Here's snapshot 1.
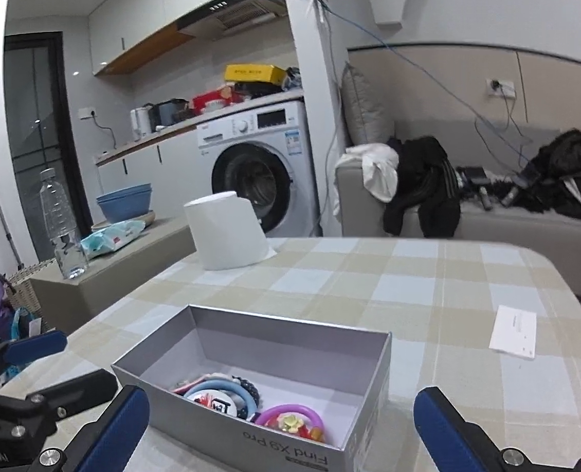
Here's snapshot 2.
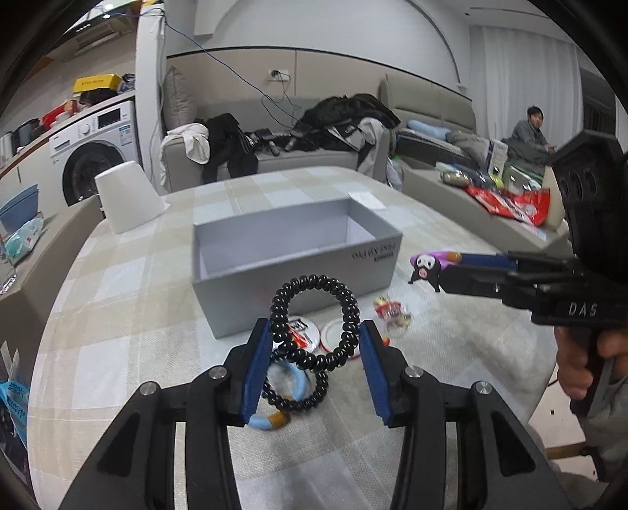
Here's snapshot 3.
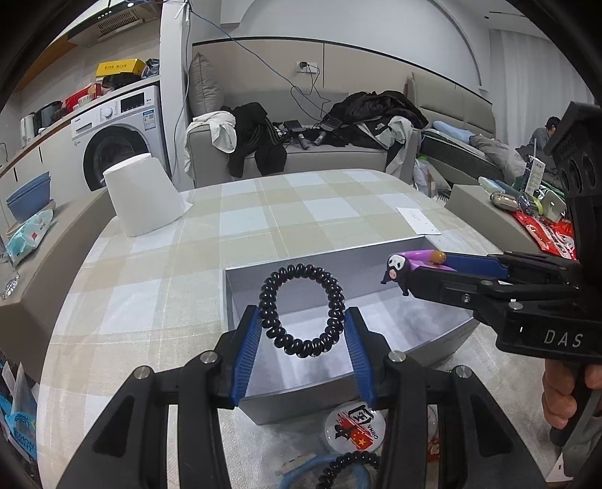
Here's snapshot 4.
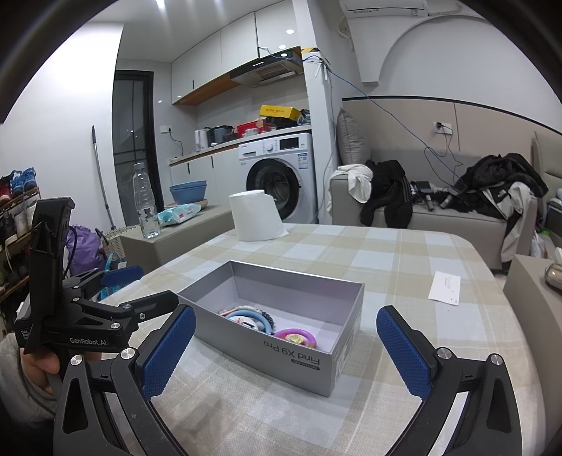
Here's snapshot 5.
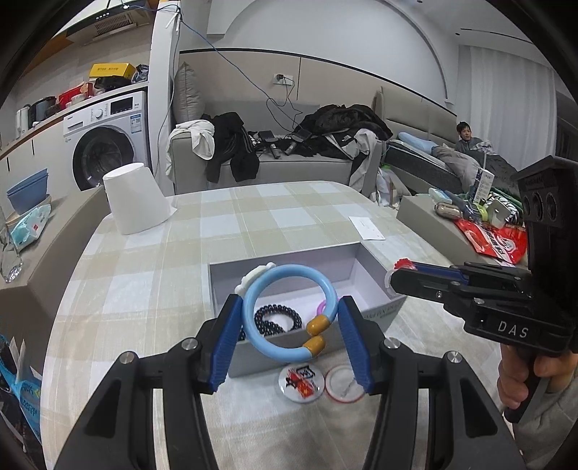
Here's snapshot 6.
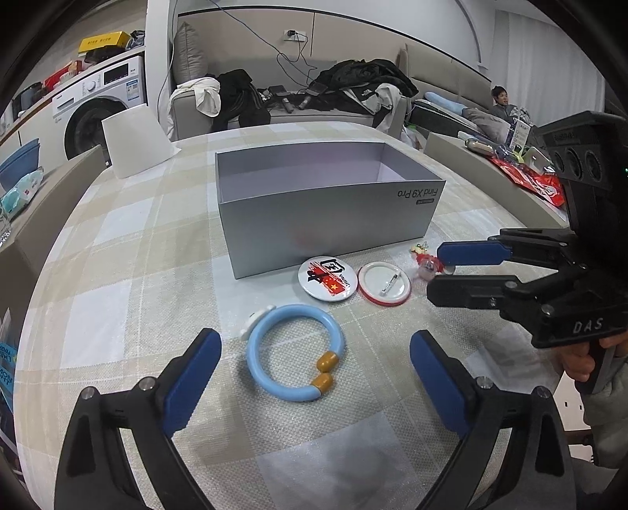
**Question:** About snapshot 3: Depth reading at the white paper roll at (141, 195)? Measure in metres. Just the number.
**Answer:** 0.290

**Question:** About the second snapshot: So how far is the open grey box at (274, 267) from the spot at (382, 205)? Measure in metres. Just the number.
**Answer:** 0.319

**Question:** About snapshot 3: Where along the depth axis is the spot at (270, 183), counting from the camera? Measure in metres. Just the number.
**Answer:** 0.469

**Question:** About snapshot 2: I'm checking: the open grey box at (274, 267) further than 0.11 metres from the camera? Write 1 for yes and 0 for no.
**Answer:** 1

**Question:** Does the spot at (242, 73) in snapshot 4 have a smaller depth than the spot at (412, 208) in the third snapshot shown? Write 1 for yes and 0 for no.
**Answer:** 0

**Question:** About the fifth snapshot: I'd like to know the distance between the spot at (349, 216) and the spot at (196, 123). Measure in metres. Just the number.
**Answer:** 0.996

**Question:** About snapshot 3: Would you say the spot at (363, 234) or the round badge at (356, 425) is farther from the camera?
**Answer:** spot at (363, 234)

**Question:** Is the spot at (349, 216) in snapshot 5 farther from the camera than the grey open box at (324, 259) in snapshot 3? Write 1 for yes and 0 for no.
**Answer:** 1

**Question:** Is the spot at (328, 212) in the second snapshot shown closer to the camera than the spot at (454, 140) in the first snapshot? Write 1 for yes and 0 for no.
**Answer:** 1

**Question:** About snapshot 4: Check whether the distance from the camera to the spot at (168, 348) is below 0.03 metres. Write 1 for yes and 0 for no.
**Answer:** 0

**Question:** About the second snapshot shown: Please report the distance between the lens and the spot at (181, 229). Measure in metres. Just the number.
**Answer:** 0.345

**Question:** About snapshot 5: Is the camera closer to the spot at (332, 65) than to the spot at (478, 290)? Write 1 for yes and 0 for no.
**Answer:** 0

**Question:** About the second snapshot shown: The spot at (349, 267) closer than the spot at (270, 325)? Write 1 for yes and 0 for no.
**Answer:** 0

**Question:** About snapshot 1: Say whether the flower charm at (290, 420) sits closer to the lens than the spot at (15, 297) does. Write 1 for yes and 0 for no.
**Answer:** 1

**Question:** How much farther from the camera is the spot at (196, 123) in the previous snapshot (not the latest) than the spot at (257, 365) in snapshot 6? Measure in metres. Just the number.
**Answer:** 0.859

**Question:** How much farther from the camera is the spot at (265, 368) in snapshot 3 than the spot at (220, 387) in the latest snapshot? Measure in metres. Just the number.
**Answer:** 0.048

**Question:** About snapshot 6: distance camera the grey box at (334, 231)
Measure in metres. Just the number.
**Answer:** 0.173

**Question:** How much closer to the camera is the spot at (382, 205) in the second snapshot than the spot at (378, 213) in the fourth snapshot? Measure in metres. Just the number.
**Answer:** 0.669

